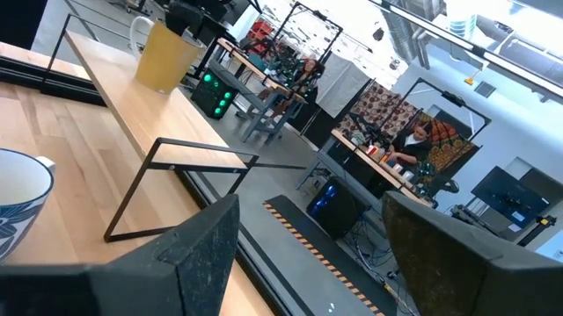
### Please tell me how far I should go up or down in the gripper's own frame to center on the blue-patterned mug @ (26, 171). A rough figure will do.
down by 6 cm

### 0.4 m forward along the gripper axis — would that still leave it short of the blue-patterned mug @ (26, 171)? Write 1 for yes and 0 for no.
0

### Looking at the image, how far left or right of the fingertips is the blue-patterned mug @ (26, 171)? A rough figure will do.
left by 27 cm

